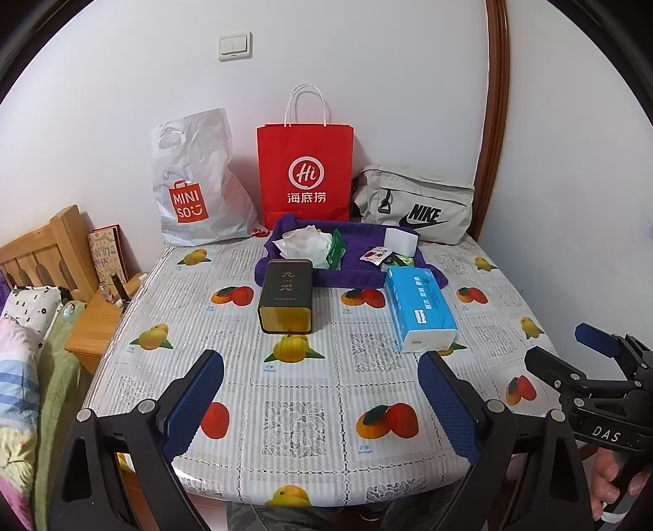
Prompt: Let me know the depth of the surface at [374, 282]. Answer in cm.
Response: approx. 48.3 cm

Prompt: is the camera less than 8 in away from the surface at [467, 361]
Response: no

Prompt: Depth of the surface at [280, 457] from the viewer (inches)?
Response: approx. 9.0 in

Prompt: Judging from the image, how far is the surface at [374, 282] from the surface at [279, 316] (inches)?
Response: approx. 8.1 in

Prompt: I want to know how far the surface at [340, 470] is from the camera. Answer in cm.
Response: approx. 21.9 cm

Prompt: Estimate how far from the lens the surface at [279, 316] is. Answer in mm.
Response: approx. 367 mm

